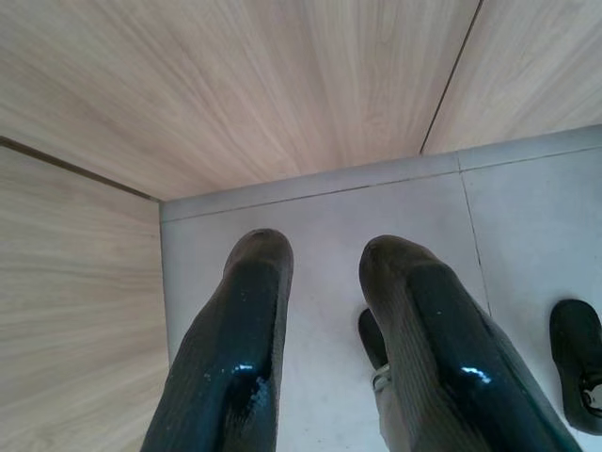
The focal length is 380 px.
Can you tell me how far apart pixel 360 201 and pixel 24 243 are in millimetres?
496

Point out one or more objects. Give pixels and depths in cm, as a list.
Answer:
- grey floor tiles (376, 208): 68.1 cm

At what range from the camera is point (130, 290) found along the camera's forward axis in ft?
1.966

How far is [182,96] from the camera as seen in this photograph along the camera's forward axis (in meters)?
0.359

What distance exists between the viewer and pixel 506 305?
624mm

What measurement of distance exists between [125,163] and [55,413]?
311 millimetres

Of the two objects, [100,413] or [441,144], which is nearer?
[100,413]

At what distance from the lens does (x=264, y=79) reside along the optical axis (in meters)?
0.350

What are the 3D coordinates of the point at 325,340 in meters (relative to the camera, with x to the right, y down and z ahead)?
(0.037, 0.202, 0.662)

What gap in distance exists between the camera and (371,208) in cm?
68.2

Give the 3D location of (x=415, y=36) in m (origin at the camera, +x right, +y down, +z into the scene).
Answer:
(0.092, -0.157, 0.316)

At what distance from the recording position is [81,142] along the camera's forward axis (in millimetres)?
423

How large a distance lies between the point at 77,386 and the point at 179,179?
1.032 ft

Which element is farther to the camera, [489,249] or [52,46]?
[489,249]

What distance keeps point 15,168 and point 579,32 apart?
23.15 inches

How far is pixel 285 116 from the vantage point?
0.431m

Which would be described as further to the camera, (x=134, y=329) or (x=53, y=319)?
(x=134, y=329)

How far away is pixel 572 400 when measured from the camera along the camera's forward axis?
0.578 meters
